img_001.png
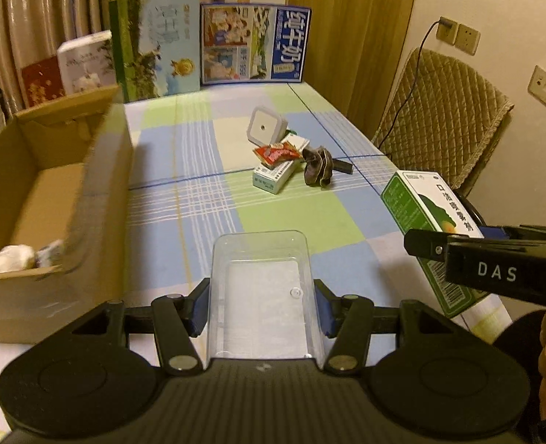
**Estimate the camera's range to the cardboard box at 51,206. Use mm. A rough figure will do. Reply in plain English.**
Somewhere near 324 millimeters.

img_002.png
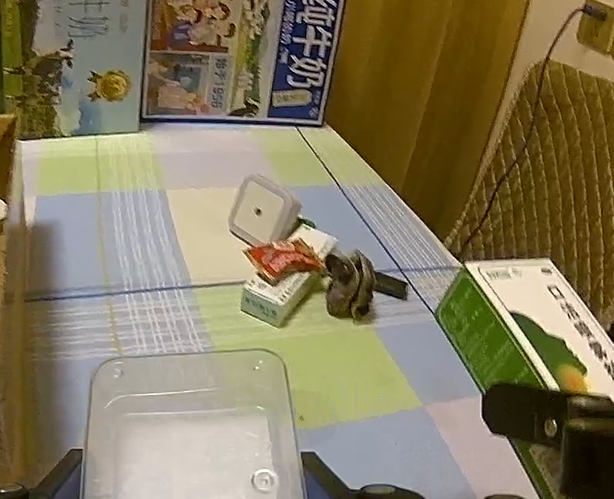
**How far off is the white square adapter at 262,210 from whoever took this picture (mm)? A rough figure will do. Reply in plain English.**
578 millimeters, roughly.

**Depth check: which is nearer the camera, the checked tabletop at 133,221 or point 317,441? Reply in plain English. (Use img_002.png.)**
Point 317,441 is nearer the lens.

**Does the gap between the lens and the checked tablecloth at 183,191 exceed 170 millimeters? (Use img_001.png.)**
yes

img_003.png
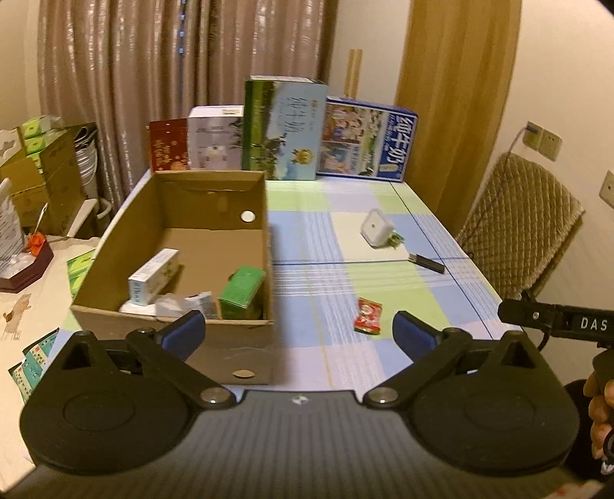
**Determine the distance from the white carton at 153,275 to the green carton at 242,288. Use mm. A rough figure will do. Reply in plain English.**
They're about 158 millimeters apart.

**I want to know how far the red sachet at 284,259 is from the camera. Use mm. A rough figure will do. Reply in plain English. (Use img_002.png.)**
Somewhere near 508 millimeters.

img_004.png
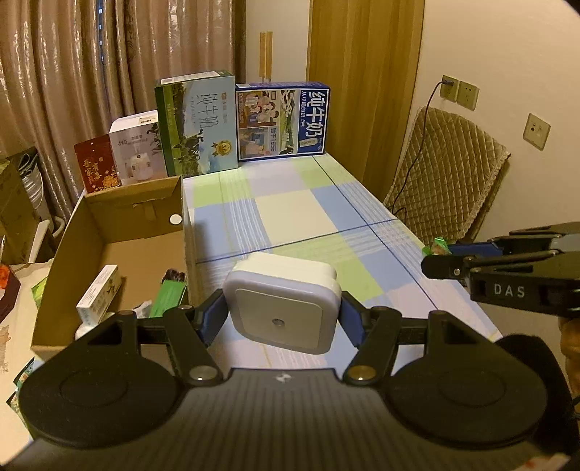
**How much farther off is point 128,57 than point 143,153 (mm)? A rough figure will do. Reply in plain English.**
Close to 473 millimeters.

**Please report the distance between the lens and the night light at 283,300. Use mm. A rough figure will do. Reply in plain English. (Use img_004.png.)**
I'd estimate 123 millimeters.

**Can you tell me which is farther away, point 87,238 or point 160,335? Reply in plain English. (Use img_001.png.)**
point 87,238

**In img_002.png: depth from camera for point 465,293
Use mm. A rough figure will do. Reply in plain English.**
The camera is 220 millimeters from point 465,293.

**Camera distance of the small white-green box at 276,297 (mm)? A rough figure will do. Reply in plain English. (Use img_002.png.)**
488 millimeters from the camera.

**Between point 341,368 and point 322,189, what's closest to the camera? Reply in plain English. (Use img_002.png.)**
Point 341,368 is nearer.

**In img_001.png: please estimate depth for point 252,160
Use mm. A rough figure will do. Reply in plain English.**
About 443 millimeters.

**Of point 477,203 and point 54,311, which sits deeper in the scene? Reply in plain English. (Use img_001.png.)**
Point 477,203, I'd say.

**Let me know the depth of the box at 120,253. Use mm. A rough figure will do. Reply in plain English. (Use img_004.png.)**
About 488 millimeters from the camera.

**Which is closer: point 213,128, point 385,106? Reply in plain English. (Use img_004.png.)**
Point 213,128 is nearer the lens.

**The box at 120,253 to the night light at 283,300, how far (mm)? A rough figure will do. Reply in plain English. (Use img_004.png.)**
498 millimeters or so.

